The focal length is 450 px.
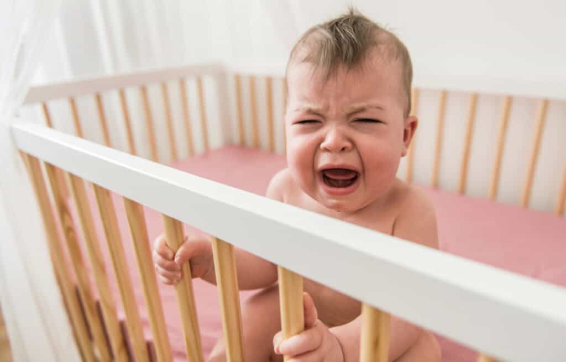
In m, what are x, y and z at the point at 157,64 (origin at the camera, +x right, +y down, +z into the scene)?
(-0.43, -0.40, 1.54)

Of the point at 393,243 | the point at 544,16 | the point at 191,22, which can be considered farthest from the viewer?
the point at 191,22

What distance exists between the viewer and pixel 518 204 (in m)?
1.17

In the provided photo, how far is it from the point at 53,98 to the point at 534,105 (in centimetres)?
122

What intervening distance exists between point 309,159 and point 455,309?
278 mm

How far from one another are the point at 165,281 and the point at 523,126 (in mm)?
965

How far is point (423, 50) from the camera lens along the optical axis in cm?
115

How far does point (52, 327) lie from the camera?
2.99ft

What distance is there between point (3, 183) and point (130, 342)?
0.38 metres

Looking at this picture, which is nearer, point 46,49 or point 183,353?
point 183,353

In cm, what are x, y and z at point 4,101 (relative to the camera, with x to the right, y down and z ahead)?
(-51, -15, 82)

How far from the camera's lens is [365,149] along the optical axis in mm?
494

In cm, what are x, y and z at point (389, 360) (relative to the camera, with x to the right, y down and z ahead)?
(13, 22, 55)

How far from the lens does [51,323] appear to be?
0.91 metres

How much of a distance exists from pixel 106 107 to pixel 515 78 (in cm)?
119

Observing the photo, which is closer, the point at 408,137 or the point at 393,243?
the point at 393,243

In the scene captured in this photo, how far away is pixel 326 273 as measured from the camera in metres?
0.34

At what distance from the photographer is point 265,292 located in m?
0.70

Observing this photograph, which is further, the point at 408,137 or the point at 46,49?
the point at 46,49

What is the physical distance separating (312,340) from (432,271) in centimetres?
16

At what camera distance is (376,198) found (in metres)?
0.58

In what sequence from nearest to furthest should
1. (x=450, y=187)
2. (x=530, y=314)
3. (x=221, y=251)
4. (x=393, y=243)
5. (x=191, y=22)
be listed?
(x=530, y=314) → (x=393, y=243) → (x=221, y=251) → (x=450, y=187) → (x=191, y=22)

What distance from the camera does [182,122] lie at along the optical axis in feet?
5.35
